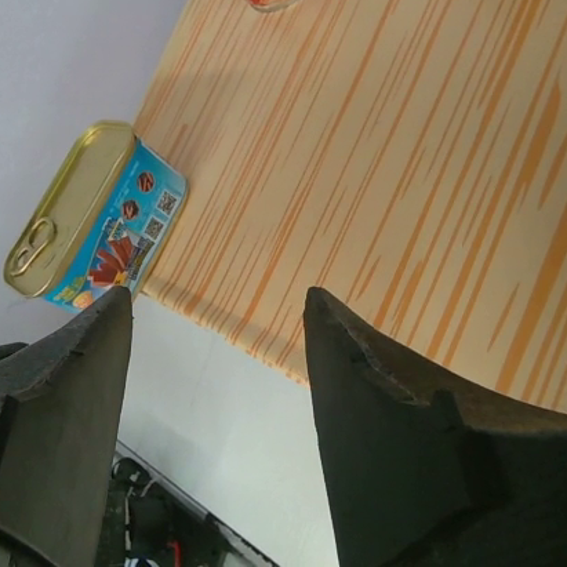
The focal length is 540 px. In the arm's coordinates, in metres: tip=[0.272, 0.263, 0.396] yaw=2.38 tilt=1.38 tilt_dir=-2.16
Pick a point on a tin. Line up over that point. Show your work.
Tin: at (91, 239)
Spot straight below the gripper: (347, 341)
Error right in the picture ≈ -0.110 m
Error up in the picture ≈ 0.061 m
Picture right, in the arm's axes = (cos(yaw), sin(yaw)) = (cos(2.38), sin(2.38)) = (-0.724, 0.690)
Picture up, in the arm's axes = (-sin(yaw), cos(yaw)) = (-0.690, -0.724)
Move = error right · picture right + error up · picture up = -0.110 · (-0.724, 0.690) + 0.061 · (-0.690, -0.724) = (0.038, -0.120) m
Target = tip + move = (0.272, 0.263) + (0.038, -0.120) = (0.310, 0.143) m
Distance to move = √(0.038² + (-0.120)²) = 0.126 m
Lined up before the move (within 0.02 m)? 0.126 ≥ 0.02, so no
